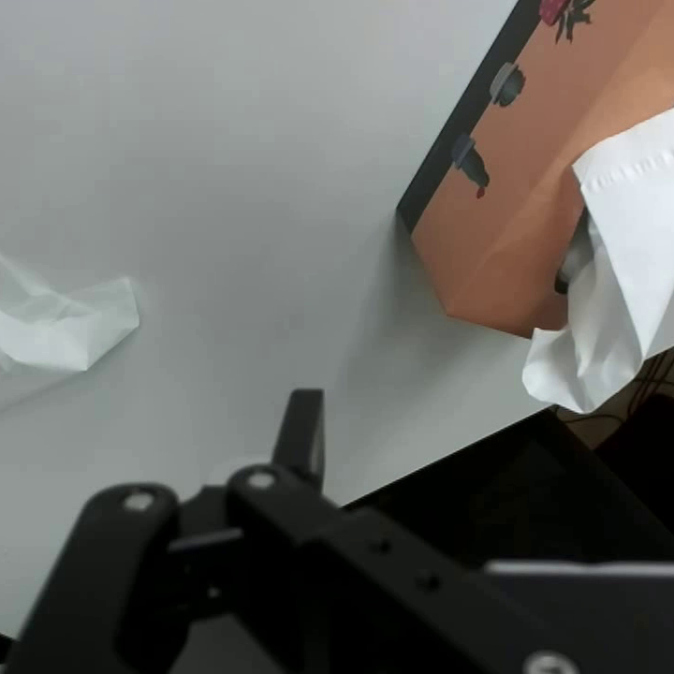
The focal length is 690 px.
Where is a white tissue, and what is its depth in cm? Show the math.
Position in the image: (650, 197)
Edge pixels: (553, 404), (670, 110)
Apparent size = √((670 − 553)² + (404 − 110)²) = 316 px
Real size ≈ 14.9 cm
Depth = focal length × real size / apparent size = 690 × 14.9 / 316 = 32.5 cm
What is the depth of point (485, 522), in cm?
79.3
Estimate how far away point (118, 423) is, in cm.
56.8
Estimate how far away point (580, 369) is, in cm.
32.7
